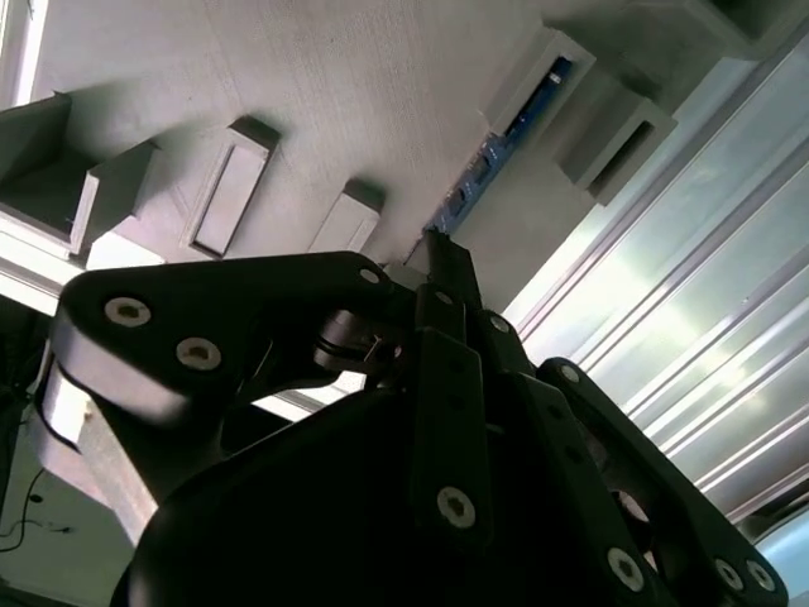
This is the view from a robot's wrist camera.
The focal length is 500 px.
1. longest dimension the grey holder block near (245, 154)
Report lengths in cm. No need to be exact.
6
